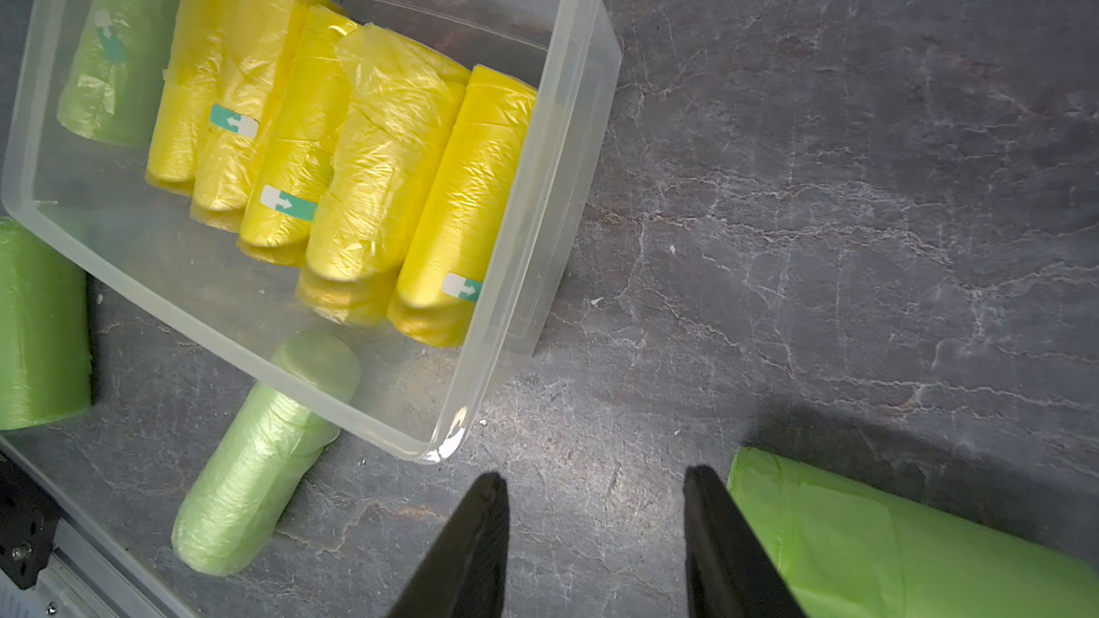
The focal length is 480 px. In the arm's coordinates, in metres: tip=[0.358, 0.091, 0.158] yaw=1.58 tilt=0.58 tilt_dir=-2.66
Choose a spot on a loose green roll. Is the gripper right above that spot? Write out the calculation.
Loose green roll: pixel (938, 569)
Where the gripper would land: (680, 361)
Error right in the picture: about 0.096 m
Error up in the picture: about -0.056 m
Picture right, in the arm's axes = (cos(yaw), sin(yaw)) = (cos(1.58), sin(1.58)) = (-0.009, 1.000)
Picture up, in the arm's axes = (-sin(yaw), cos(yaw)) = (-1.000, -0.009)
Move = error right * picture right + error up * picture up = 0.096 * (-0.009, 1.000) + (-0.056) * (-1.000, -0.009) = (0.055, 0.097) m
Target = tip + move = (0.358, 0.091) + (0.055, 0.097) = (0.413, 0.188) m
Length of the move = sqrt(0.055^2 + 0.097^2) = 0.112 m
Lined up (within 0.02 m)? 0.112 >= 0.02, so no
